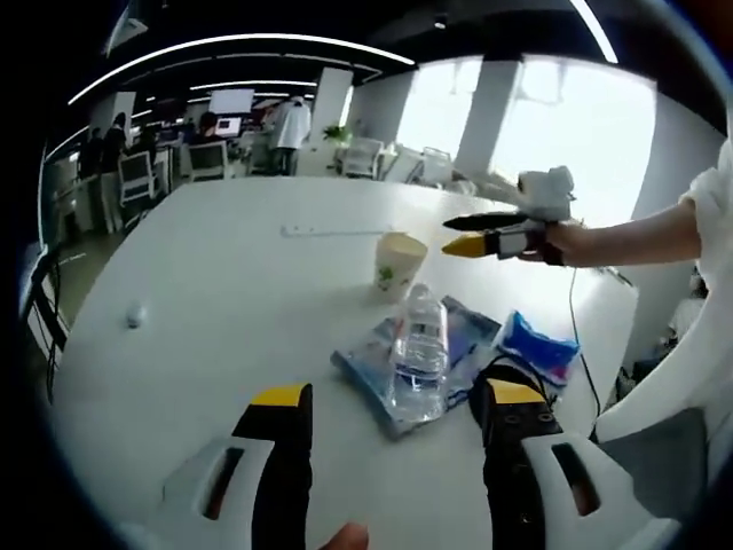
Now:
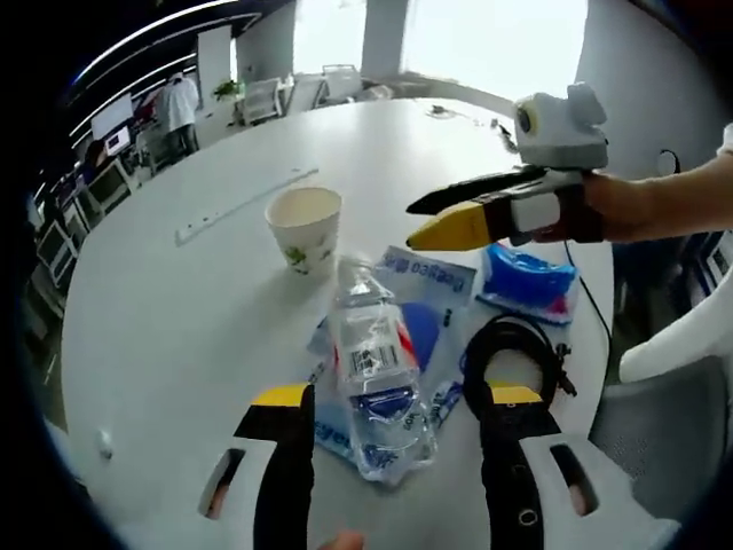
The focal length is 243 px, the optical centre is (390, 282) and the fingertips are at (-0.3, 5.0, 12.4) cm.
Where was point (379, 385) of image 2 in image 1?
[418, 364]
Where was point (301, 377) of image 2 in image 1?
[351, 348]
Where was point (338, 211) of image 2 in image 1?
[424, 256]
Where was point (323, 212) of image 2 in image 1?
[416, 251]
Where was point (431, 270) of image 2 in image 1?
[470, 317]
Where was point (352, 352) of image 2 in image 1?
[407, 337]
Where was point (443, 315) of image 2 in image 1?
[470, 346]
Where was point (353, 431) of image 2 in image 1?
[391, 389]
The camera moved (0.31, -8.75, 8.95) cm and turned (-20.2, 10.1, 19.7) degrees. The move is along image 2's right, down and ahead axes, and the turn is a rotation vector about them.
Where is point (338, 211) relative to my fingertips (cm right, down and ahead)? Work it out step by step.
Same point in image 1: (424, 256)
Lens distortion: small
With the camera's turn undone = (424, 256) rotated by (20.2, -10.1, -19.7) degrees = (355, 160)
Disparity in y = 160 − 211 = -51 px
Pixels from centre = 160 − 282 = -122 px
Depth = (focal length × move down − pixels from centre × move ahead) ÷ disparity = (243 × (-8.75) − (-122) × 8.95) ÷ (-51) = (-2126.25 − (-1091.9)) ÷ (-51) = -1034.35 ÷ (-51) = 20.3 cm
Right of the camera ≈ -4.6 cm
Down from the camera ≈ -6.3 cm
From the fingertips = (right, down, depth) − fingertips = (-4.6, -6.3, 20.3) − (-0.3, 5.0, 12.4) = (-4.3, -11.3, 7.9) cm
If I closed now, would that point be between the fingertips? no
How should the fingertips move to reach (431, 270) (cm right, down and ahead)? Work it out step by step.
Same point in image 1: (470, 317)
Lens distortion: small
With the camera's turn undone = (470, 317) rotated by (20.2, -10.1, -19.7) degrees = (419, 210)
Disparity in y = 210 − 270 = -60 px
Pixels from centre = 210 − 282 = -72 px
Depth = (focal length × move down − pixels from centre × move ahead) ÷ disparity = (243 × (-8.75) − (-72) × 8.95) ÷ (-60) = (-2126.25 − (-644.4)) ÷ (-60) = -1481.85 ÷ (-60) = 24.7 cm
Right of the camera = (x − centre x) × depth ÷ focal length = (431 − 390) × 24.7 ÷ 243 = 4.2 cm
Down from the camera = (y − centre y) × depth ÷ focal length = (270 − 282) × 24.7 ÷ 243 = -1.2 cm
From the fingertips = (right, down, depth) − fingertips = (4.2, -1.2, 24.7) − (-0.3, 5.0, 12.4) = (4.5, -6.2, 12.3) cm
If I closed now, would that point be between the fingertips? no
